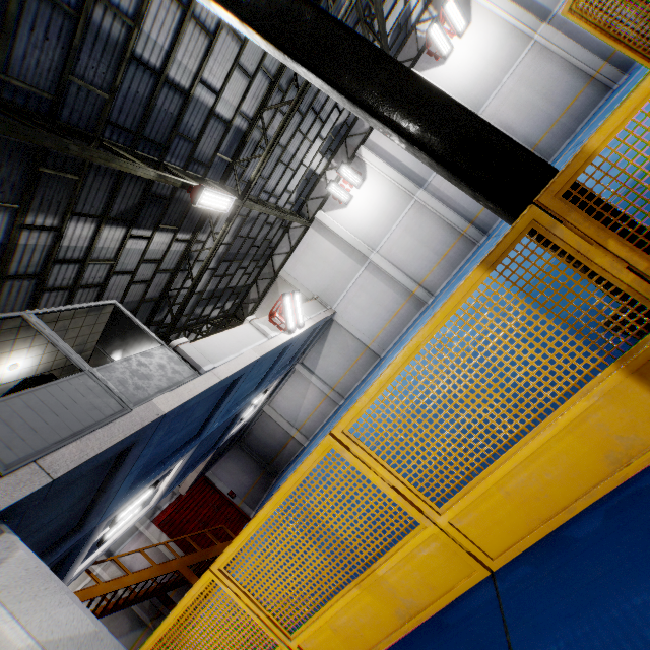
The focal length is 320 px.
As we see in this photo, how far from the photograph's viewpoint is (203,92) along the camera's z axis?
28.9 feet

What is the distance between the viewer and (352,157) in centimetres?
1742

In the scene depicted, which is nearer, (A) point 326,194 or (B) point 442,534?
(B) point 442,534

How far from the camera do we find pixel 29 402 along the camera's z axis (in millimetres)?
5133

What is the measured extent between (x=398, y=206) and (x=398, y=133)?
609 inches

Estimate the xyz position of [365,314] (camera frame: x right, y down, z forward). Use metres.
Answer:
(2.33, -0.62, 18.84)

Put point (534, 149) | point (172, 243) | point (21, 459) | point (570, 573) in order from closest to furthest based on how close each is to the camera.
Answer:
point (570, 573)
point (21, 459)
point (172, 243)
point (534, 149)

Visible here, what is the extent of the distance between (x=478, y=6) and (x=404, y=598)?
21524 mm

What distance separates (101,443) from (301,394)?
16.3 metres

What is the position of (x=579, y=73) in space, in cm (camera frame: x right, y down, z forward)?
(1111, -1097, 1419)

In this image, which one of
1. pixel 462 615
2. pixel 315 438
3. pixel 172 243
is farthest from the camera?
pixel 315 438

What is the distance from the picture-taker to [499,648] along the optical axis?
6.27 ft

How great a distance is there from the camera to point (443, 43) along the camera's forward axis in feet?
48.9

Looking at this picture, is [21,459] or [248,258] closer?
[21,459]

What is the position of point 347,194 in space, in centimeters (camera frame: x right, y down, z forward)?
(123, -705, 1755)

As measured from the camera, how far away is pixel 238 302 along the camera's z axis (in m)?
20.8

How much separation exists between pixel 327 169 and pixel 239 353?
1277 cm

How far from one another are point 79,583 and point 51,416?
1282 cm

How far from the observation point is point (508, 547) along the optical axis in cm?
227

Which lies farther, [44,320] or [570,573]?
[44,320]

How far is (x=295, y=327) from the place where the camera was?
13320 millimetres

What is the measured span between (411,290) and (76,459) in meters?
15.8

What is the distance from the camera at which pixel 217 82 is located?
8.95m
